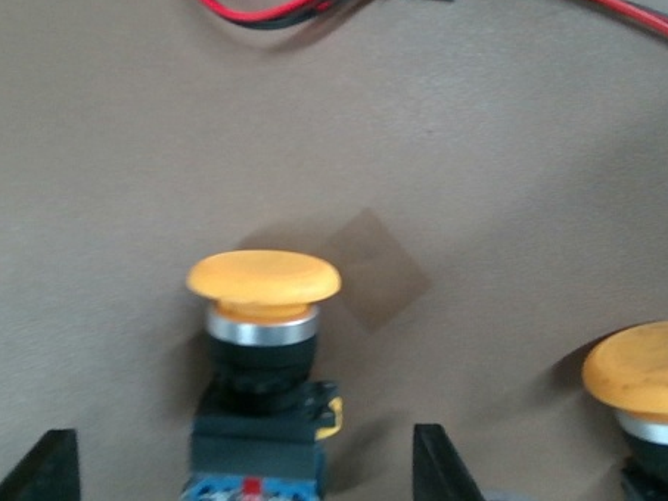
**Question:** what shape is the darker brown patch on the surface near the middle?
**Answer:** a tilted square, like a diamond

**Question:** what is distance between the surface at (70, 291) and the surface at (288, 482)
[inches] Just the number.
**Answer:** 3.3

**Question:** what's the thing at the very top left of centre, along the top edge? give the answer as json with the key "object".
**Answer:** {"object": "red and black wires"}

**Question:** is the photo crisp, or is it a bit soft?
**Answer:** it's a bit soft and blurry, with little fine detail showing.

**Question:** Can you measure the surface at (121, 75) to the orange button at (260, 401)? [inches] Just the number.
**Answer:** 3.9

**Question:** For this image, determine the depth of the orange button at (260, 401). [inches] Just the number.
**Answer:** 5.8

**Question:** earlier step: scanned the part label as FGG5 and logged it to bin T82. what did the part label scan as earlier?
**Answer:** the part label scanned as FGG5.

